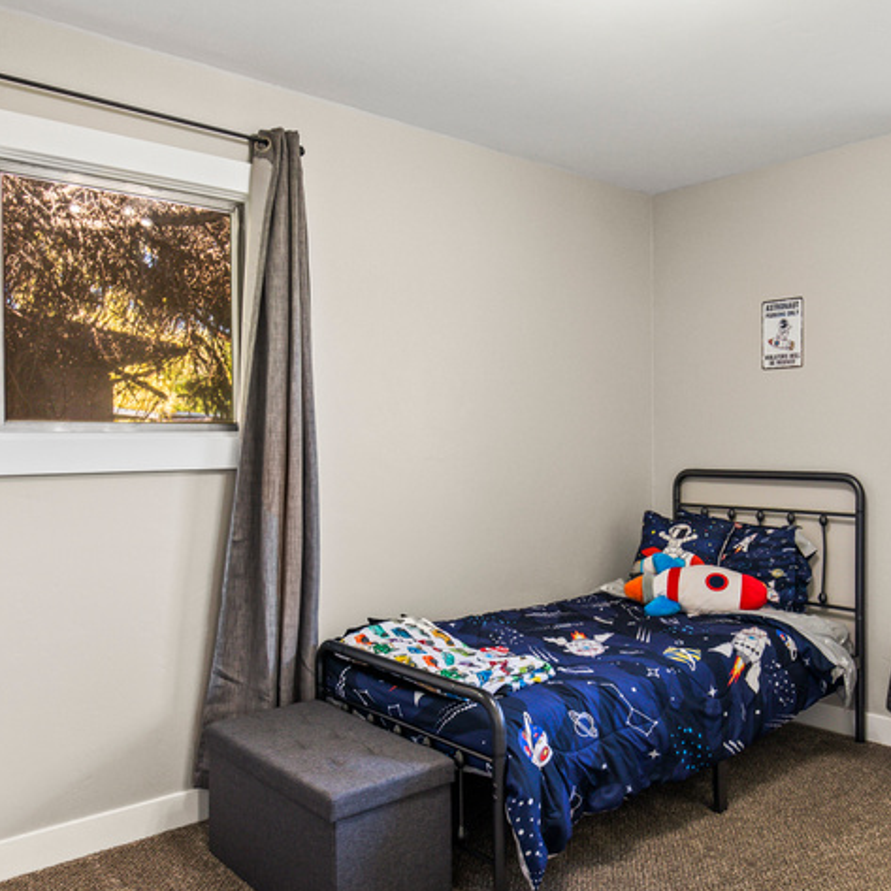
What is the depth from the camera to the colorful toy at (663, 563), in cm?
380.3
